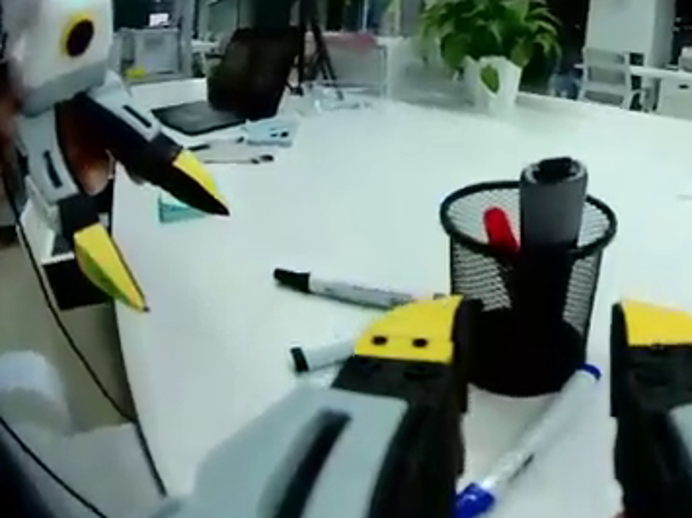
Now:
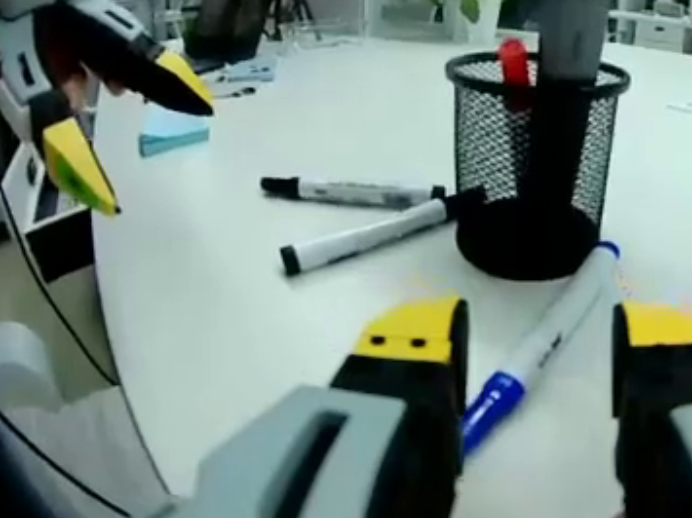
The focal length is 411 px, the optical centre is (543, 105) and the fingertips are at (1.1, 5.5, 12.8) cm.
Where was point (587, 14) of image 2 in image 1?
[565, 200]
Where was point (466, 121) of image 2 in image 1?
[460, 264]
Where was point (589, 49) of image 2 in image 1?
[569, 221]
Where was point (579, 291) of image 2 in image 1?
[559, 413]
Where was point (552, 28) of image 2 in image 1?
[529, 211]
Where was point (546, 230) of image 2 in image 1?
[534, 346]
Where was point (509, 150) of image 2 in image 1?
[501, 283]
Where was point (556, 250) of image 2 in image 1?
[542, 366]
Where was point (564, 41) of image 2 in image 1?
[541, 222]
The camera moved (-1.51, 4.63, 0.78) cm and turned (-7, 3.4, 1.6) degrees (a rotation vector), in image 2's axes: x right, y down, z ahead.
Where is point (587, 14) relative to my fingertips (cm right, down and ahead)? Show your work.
Match in image 1: (565, 200)
Lens distortion: small
With the camera's turn undone = (565, 200) rotated by (7, -3.4, -1.6) degrees = (542, 148)
Disparity in y = 148 - 14 = 134 px
Pixels from centre = 148 - 105 = 43 px
Depth = (focal length * move down - pixels from centre * move ahead) / disparity = (411 * 4.63 - 43 * 0.78) / 134 = (1902.93 - 33.54) / 134 = 1869.39 / 134 = 14.0 cm
Right of the camera = (x - centre x) * depth / focal length = (587 - 543) * 14.0 / 411 = 1.5 cm
Down from the camera = (y - centre y) * depth / focal length = (14 - 105) * 14.0 / 411 = -3.1 cm
From the fingertips = (right, down, depth) - fingertips = (1.5, -3.1, 14.0) - (1.1, 5.5, 12.8) = (0.4, -8.6, 1.2) cm
Between the fingers? no
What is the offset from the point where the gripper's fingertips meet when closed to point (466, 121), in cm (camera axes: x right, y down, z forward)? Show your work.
Match in image 1: (460, 264)
Lens distortion: too large to triangulate
Depth by eye ~ 17.8 cm
Right of the camera = (x - centre x) * depth / focal length = (466 - 543) * 17.8 / 411 = -3.3 cm
Down from the camera = (y - centre y) * depth / focal length = (121 - 105) * 17.8 / 411 = 0.7 cm
From the fingertips = (right, down, depth) - fingertips = (-3.3, 0.7, 17.8) - (1.1, 5.5, 12.8) = (-4.4, -4.8, 5.0) cm
Between the fingers? no
